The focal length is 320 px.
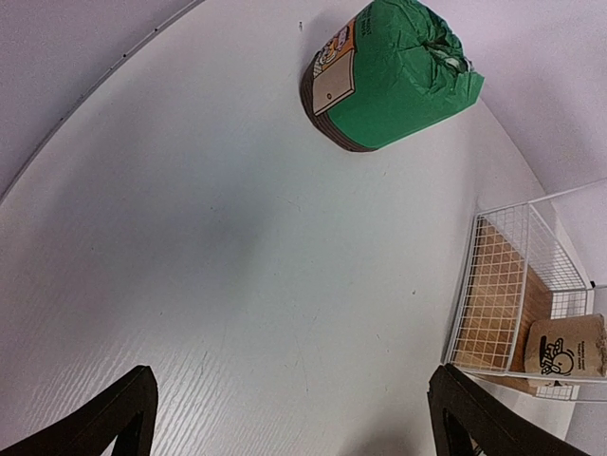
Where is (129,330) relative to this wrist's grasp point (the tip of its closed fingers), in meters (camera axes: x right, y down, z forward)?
(-0.112, 0.020, 0.100)

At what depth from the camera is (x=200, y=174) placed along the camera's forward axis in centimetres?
23.5

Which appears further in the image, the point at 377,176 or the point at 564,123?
the point at 564,123

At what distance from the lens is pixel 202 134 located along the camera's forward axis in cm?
24.1

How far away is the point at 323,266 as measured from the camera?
0.267 metres

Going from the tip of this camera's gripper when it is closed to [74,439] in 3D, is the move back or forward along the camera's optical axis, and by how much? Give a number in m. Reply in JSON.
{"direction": "back", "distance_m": 0.043}

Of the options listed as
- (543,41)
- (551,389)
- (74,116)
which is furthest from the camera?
(551,389)

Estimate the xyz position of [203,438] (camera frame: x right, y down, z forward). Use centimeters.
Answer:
(-6.8, 16.0, 19.7)

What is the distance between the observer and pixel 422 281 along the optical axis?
1.034 ft

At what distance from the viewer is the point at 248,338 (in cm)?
22.8

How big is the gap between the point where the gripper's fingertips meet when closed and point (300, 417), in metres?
0.176

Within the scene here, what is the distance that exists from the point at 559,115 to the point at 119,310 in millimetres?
666

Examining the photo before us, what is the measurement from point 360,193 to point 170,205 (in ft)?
0.559

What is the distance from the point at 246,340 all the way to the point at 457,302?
251mm

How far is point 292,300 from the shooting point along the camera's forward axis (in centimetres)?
24.9

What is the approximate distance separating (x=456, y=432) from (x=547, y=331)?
43.8 cm

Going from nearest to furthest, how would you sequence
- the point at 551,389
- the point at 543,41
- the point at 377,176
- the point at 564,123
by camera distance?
the point at 377,176 < the point at 543,41 < the point at 564,123 < the point at 551,389

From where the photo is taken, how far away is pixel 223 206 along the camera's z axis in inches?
9.39

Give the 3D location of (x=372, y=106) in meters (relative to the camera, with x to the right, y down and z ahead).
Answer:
(0.059, -0.088, 0.230)

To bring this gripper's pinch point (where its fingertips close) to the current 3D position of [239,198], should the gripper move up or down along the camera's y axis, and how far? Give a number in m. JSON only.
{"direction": "up", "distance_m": 0.071}

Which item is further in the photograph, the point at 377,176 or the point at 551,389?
the point at 551,389

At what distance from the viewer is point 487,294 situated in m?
0.348

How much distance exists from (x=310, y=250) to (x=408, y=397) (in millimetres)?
188

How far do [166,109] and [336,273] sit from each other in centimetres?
19.4

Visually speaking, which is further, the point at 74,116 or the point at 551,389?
the point at 551,389

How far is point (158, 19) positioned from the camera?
0.772 feet

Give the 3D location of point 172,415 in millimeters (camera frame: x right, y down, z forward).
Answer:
(-88, 138, 192)
